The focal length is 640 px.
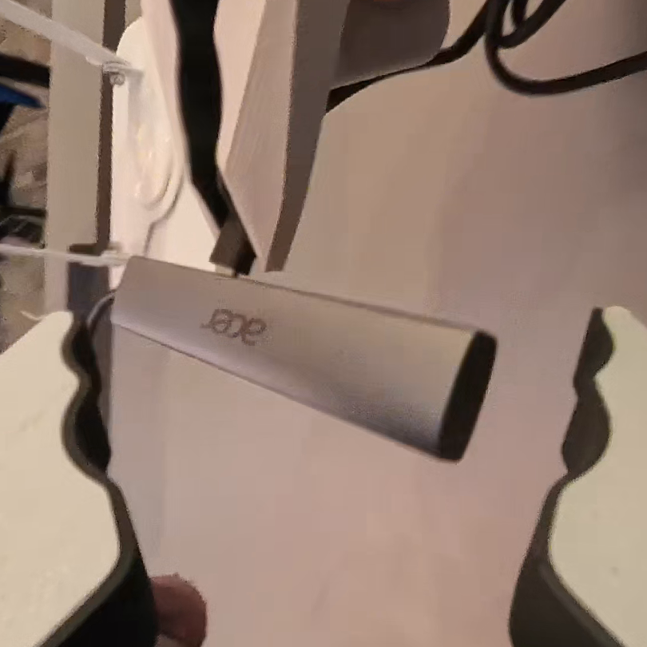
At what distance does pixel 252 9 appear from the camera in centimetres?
12.2

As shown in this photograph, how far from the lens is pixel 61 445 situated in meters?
0.09

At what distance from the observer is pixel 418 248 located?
0.29 metres

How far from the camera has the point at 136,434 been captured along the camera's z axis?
51.1 cm

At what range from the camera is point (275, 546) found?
1.197 ft

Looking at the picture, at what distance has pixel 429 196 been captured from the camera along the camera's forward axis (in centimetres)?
28.2

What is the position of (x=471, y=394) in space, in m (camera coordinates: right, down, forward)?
(0.024, 0.011, 0.101)

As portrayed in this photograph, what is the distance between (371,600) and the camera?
0.30 m

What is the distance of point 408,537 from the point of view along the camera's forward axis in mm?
287

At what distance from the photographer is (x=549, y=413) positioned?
234mm
